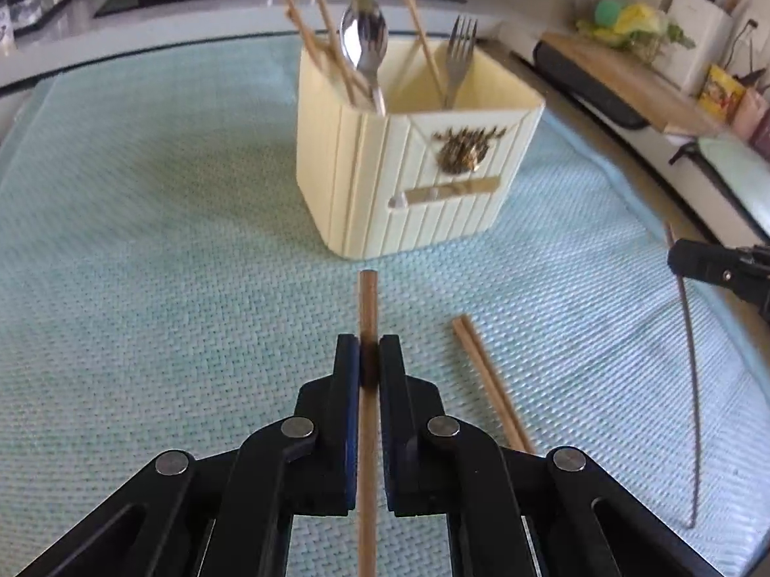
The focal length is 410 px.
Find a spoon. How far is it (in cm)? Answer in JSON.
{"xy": [361, 32], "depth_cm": 28.3}
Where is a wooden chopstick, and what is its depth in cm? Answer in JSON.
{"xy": [467, 335], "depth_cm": 26.5}
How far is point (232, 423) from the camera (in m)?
0.212
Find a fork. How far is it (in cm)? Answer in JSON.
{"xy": [453, 62], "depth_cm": 33.1}
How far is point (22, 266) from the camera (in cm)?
25.2
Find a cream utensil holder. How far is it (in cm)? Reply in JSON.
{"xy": [420, 175], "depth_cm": 25.9}
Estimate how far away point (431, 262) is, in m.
0.320
